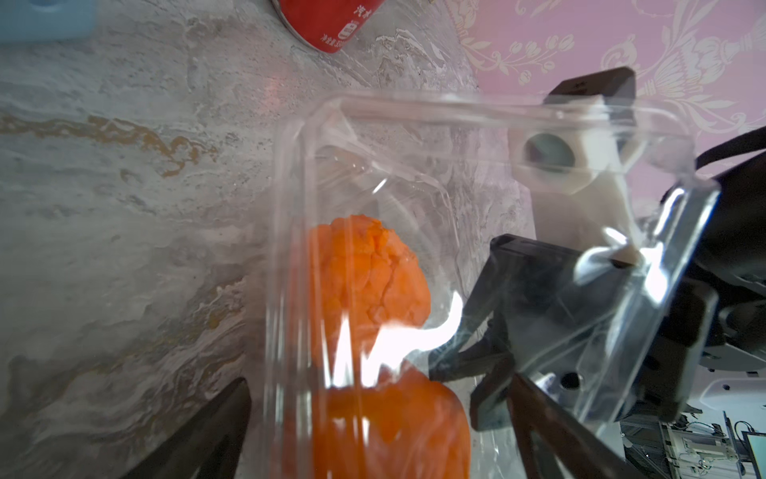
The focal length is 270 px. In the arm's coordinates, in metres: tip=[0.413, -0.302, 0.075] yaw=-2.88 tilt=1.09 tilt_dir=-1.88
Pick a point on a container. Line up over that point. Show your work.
Container: pixel (325, 22)
Going straight down, the gripper lands at: (292, 375)
Offset right in the picture: about -0.018 m, ignoring height (the point only appears right of the landing spot because of the viewpoint)
Offset up in the picture: about 0.196 m
Picture right, in the arm's axes = (cos(yaw), sin(yaw)) = (cos(-2.88), sin(-2.88)) = (-0.966, -0.259)
Picture up, in the arm's axes = (-sin(yaw), cos(yaw)) = (0.259, -0.966)
Move = offset right * picture right + offset up * picture up = -0.018 * (-0.966, -0.259) + 0.196 * (0.259, -0.966) = (0.068, -0.185) m
Goal = tip + move = (0.413, -0.302) + (0.068, -0.185) = (0.481, -0.487) m
Length of the move = sqrt(0.068^2 + (-0.185)^2) = 0.197 m
Lined up before moving (within 0.02 m)? 0.197 >= 0.02, so no
